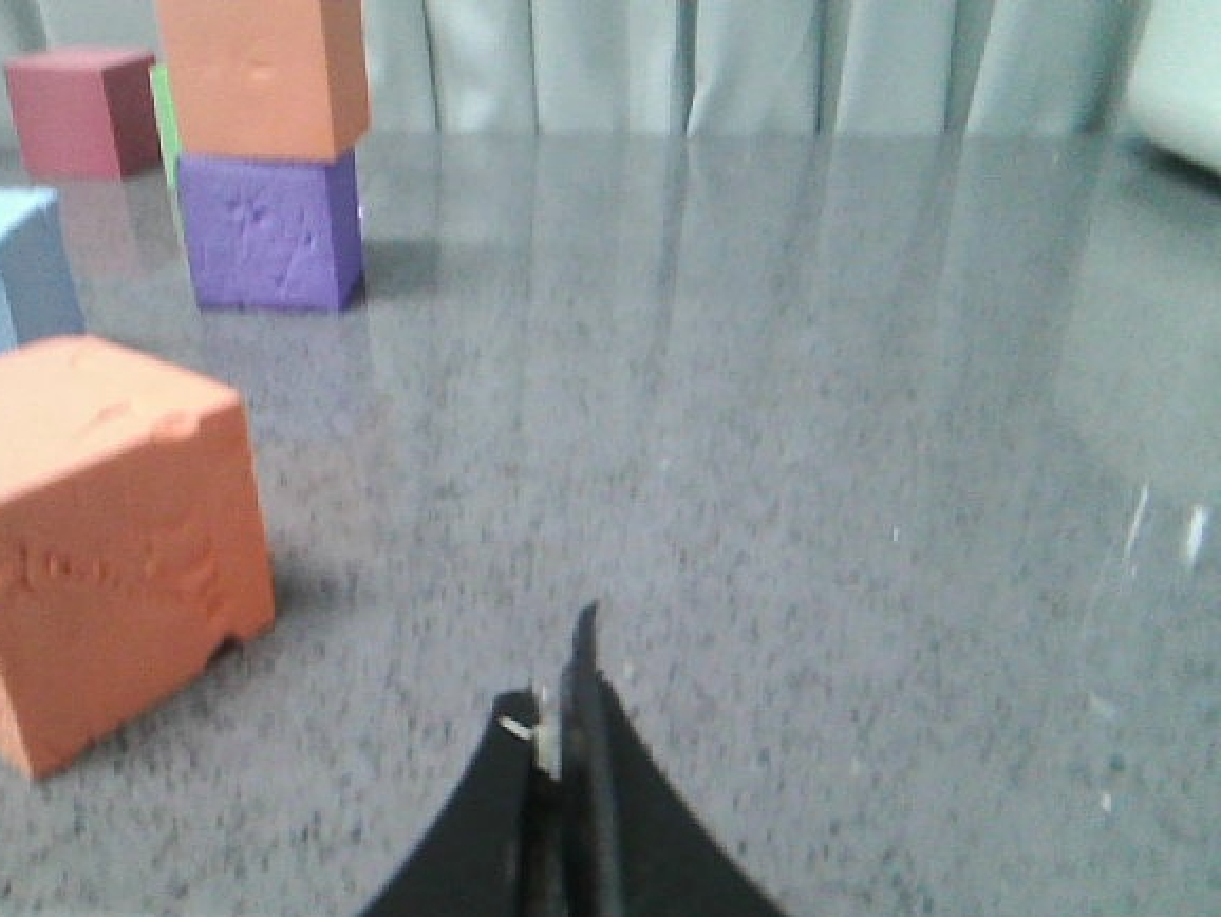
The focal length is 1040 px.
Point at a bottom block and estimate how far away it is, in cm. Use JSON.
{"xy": [271, 227], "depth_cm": 40.7}
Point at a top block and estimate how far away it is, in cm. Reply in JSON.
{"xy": [265, 72], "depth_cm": 37.7}
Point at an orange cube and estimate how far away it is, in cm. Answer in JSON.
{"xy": [68, 550], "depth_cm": 19.5}
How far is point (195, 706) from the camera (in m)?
0.224
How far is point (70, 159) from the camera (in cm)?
60.4
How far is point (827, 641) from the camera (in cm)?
24.4
